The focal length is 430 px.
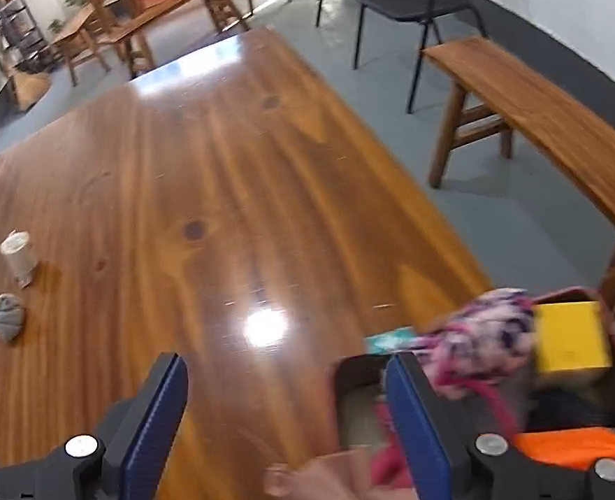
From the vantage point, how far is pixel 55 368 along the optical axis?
341mm

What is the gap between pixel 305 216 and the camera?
393 mm

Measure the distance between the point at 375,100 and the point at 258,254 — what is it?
163.3 centimetres

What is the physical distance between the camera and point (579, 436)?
6.75 inches

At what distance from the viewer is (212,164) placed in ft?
1.56

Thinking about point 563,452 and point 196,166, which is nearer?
point 563,452

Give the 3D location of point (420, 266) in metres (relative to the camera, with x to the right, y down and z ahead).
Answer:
(0.089, 0.013, 0.331)

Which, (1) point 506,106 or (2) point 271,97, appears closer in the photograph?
(2) point 271,97

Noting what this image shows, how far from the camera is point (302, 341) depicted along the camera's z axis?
1.025 feet

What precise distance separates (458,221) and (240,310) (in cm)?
111.8

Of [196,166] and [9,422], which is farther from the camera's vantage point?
[196,166]

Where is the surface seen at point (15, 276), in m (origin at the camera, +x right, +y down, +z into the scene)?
(-0.360, 0.033, 0.442)

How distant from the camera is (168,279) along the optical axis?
0.38 metres

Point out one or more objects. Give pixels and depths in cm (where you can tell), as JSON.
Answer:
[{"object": "yellow cardboard box", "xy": [570, 338], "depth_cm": 21.2}, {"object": "orange embossed rubber block", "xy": [581, 450]}]

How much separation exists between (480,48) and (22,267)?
1.26 meters

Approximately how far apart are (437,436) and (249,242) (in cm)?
31.9

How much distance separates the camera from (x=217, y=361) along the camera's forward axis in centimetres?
31.6

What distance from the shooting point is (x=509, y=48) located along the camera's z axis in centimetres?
181.7
